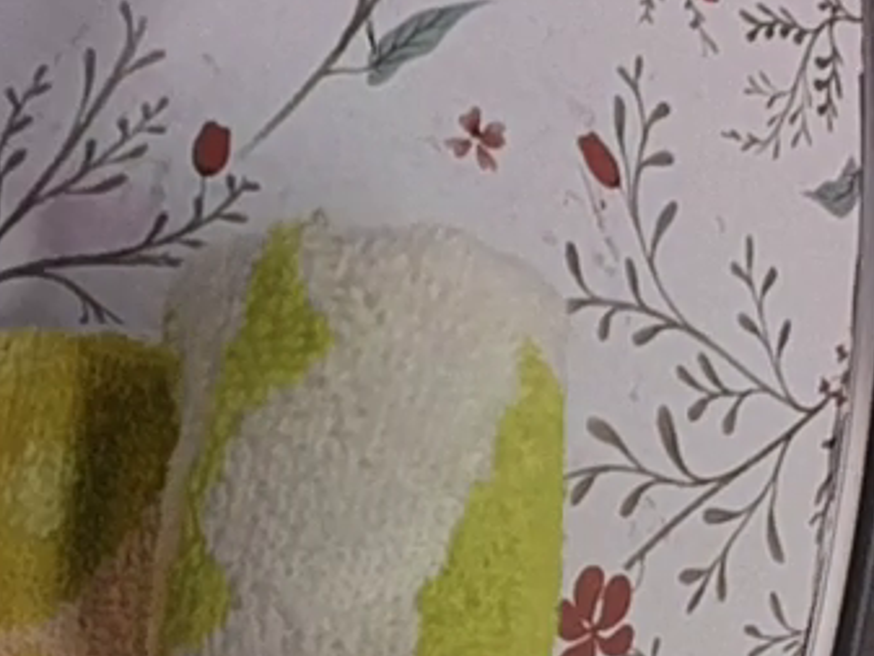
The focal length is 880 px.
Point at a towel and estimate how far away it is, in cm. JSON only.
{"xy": [364, 527], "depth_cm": 7.5}
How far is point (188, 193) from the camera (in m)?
0.118
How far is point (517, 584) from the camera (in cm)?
8.0
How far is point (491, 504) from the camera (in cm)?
7.8
